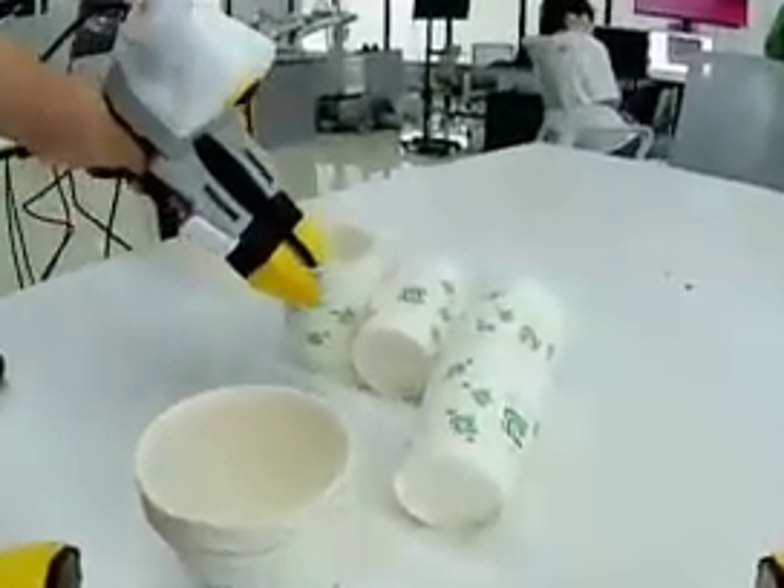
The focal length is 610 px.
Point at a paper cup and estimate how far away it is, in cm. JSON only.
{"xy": [413, 312], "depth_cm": 37.7}
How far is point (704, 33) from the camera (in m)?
2.712
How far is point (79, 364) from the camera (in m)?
0.412
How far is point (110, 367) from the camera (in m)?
0.409
